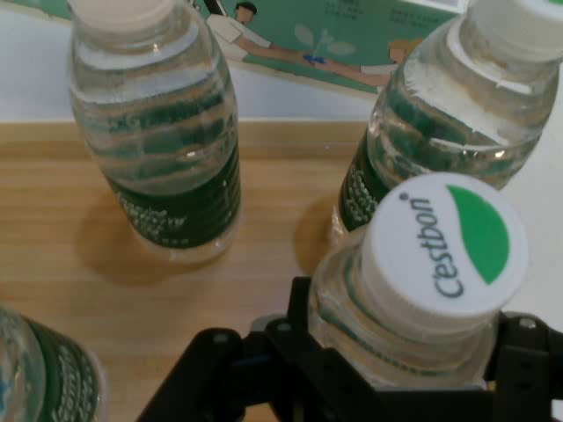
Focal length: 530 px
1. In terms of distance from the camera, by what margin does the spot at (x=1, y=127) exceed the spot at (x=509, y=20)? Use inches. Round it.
around 7 inches
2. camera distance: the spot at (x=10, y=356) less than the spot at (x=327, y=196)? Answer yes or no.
yes
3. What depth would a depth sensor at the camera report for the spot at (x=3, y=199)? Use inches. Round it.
around 12 inches
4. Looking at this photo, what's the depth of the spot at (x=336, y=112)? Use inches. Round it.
around 14 inches
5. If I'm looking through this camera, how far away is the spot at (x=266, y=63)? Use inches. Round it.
around 14 inches
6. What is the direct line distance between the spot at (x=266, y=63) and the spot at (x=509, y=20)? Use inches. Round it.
around 9 inches
